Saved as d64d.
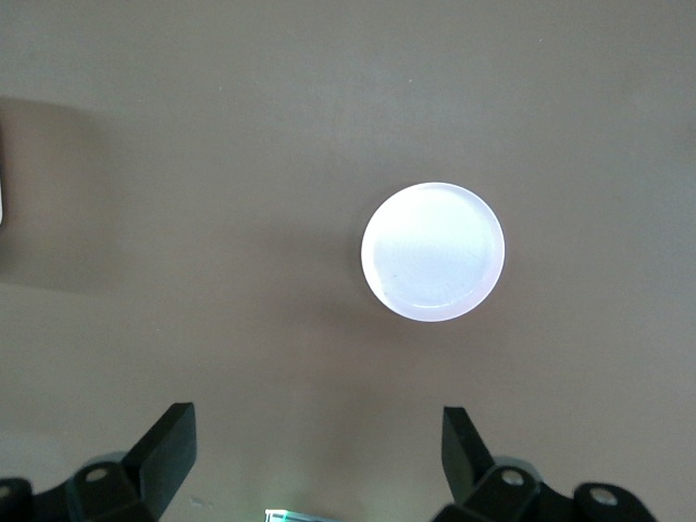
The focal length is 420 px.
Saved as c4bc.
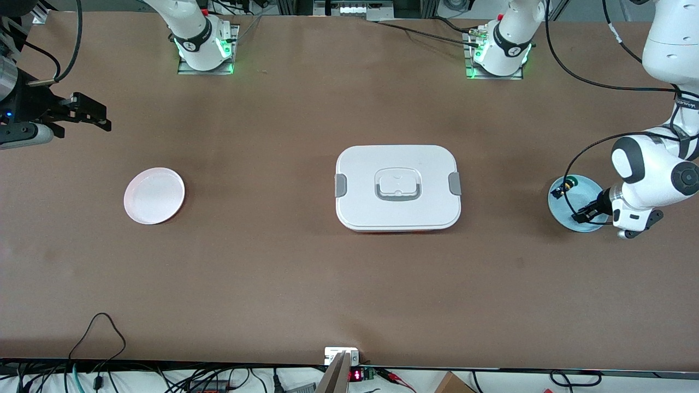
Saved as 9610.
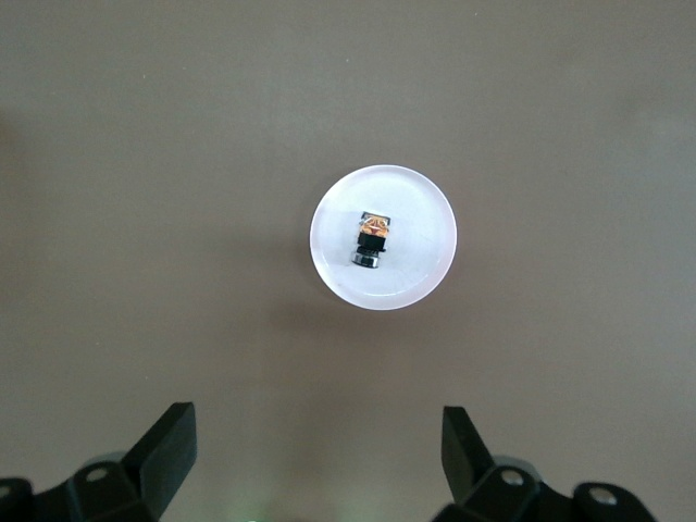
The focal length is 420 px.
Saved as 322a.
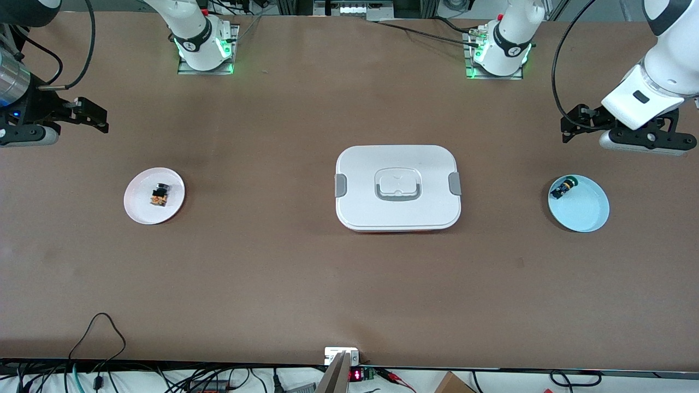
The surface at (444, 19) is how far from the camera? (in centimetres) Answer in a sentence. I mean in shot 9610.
Measured from the camera, the surface at (444, 19) is 49.4 cm away.

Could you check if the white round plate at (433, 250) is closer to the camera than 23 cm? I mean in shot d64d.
nope

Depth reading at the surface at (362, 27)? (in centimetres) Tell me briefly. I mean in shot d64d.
The depth of the surface at (362, 27) is 51.3 cm.

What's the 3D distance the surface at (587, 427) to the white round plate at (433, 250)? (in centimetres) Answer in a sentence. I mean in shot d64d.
Measured point to point, the surface at (587, 427) and the white round plate at (433, 250) are 35.3 cm apart.

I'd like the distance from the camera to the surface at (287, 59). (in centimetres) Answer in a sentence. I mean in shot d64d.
From where the picture was taken, the surface at (287, 59) is about 52.6 cm away.

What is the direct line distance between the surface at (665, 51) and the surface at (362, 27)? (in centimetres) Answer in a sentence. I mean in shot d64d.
From the surface at (665, 51) to the surface at (362, 27) it is 36.3 cm.

